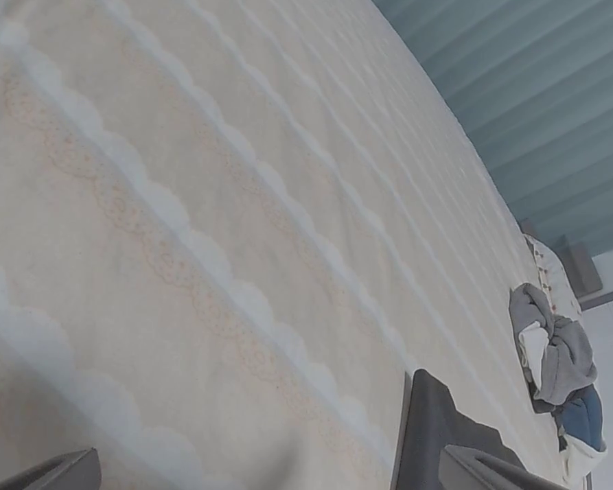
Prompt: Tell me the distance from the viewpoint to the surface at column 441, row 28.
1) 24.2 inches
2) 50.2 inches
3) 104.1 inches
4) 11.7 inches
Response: 2

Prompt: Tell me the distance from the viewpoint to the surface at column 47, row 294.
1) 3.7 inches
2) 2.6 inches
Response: 1

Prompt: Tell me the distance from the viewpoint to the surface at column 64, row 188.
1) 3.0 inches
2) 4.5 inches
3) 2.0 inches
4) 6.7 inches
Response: 2

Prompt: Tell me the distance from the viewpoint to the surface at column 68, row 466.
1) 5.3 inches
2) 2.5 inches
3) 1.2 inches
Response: 2

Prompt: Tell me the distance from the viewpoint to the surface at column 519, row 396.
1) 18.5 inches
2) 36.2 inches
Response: 1

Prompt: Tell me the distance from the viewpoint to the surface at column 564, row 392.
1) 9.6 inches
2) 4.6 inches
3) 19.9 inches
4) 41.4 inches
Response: 3

